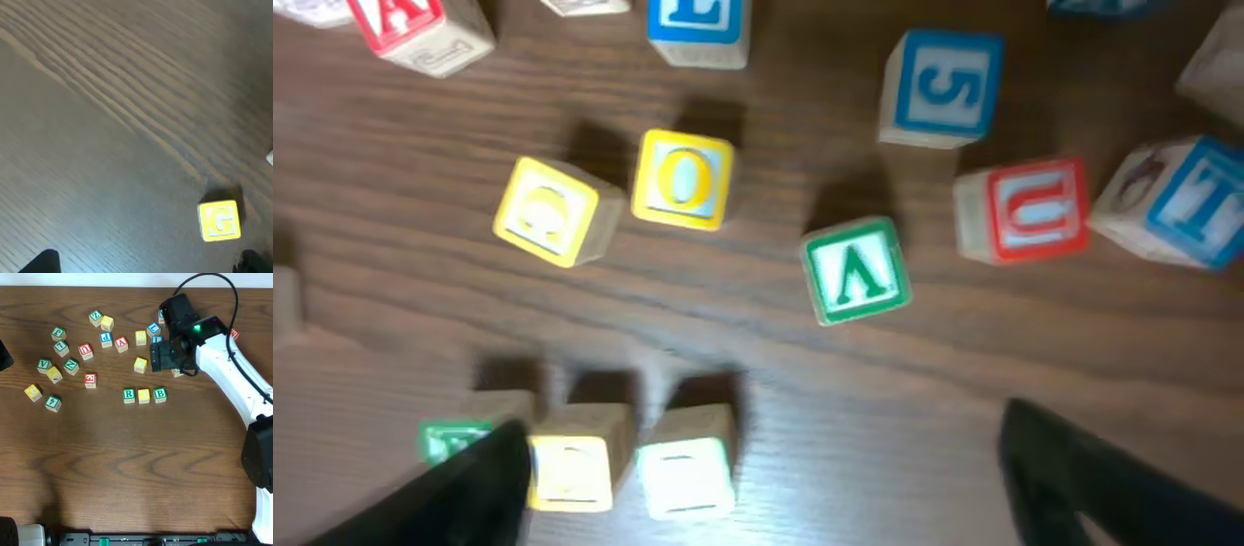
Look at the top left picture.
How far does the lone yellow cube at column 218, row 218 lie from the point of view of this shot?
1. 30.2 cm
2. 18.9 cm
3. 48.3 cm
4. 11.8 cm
1. 30.2 cm
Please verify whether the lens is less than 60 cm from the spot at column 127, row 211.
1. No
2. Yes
2. Yes
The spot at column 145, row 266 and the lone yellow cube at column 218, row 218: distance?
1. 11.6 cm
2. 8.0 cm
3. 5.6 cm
2. 8.0 cm
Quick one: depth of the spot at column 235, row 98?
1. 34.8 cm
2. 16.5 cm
1. 34.8 cm
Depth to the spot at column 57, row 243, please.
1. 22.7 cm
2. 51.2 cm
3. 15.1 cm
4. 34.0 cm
4. 34.0 cm
